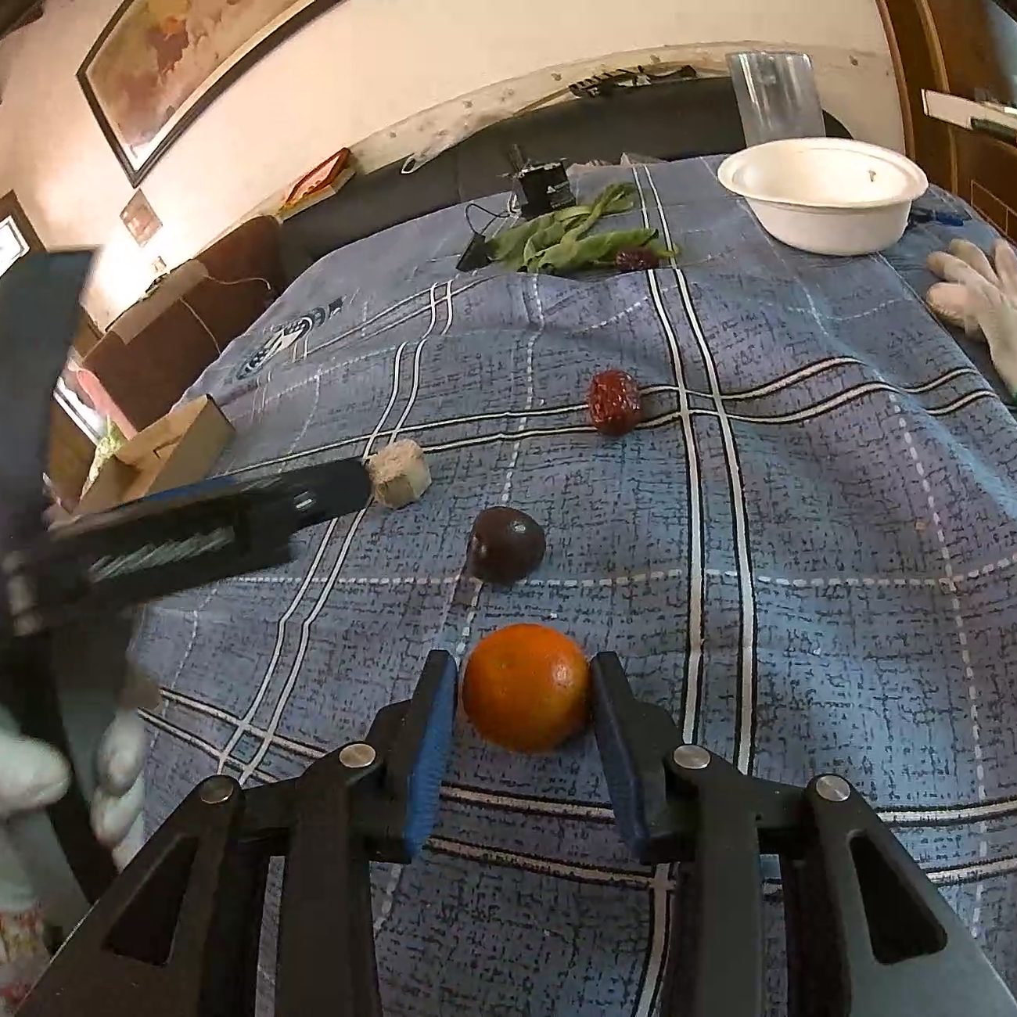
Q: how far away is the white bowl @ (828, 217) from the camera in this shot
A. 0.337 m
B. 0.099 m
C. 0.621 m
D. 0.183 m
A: D.
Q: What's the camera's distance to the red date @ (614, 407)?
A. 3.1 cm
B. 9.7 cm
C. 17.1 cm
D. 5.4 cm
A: C.
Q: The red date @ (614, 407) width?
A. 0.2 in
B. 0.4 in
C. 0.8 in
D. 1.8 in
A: C.
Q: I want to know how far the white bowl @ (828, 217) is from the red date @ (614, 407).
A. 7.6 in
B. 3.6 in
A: A.
